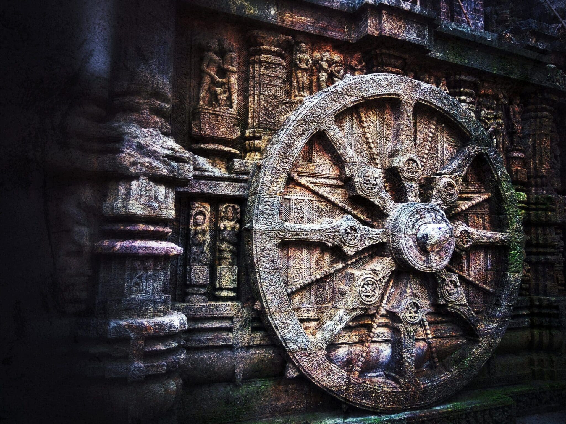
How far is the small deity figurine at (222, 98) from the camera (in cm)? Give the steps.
Endpoints: (223, 85), (223, 107)
Real size ≈ 20.1 cm
Size in the image = 107 - 85 = 22 px
Focal length ≈ 400 px
Depth = focal length × real size / size in the image = 400 × 20.1 / 22 = 365.5 cm
